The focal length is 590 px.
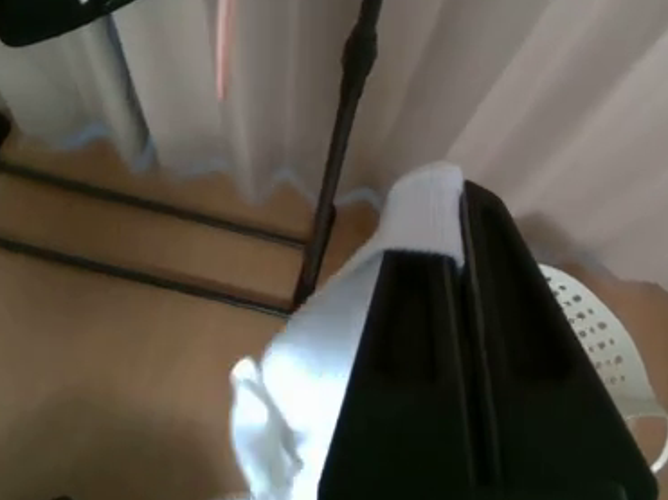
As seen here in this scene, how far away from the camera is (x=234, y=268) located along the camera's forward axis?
1.33 m

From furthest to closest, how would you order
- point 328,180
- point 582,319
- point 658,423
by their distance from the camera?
point 582,319 > point 658,423 > point 328,180

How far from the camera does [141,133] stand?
1288 mm

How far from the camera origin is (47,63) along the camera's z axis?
115.9 centimetres

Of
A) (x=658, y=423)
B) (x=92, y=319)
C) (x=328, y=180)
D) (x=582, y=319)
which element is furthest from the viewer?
(x=92, y=319)

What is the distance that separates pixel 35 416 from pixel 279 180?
0.69 m

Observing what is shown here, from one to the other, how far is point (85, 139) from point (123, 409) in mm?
615

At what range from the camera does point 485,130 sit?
98.8cm

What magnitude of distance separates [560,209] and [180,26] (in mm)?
810

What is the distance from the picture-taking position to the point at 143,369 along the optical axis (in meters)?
1.24

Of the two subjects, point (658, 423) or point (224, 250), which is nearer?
point (658, 423)

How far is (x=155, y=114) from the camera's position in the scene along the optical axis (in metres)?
1.15

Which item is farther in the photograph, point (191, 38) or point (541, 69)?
point (191, 38)

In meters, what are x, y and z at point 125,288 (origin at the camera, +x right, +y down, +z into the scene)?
(-0.433, 0.080, 1.293)

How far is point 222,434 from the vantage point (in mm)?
1213

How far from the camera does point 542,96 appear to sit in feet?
2.96

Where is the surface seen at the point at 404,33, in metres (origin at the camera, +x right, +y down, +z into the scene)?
(0.108, -0.331, 0.872)

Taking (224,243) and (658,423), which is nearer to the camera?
(658,423)

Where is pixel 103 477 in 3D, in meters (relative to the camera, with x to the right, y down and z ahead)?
(-0.425, 0.425, 1.165)

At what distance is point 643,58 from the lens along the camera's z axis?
2.336 ft

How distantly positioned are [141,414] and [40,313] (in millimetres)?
292

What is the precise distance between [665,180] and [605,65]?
333 millimetres

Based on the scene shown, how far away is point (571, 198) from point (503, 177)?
0.507 ft
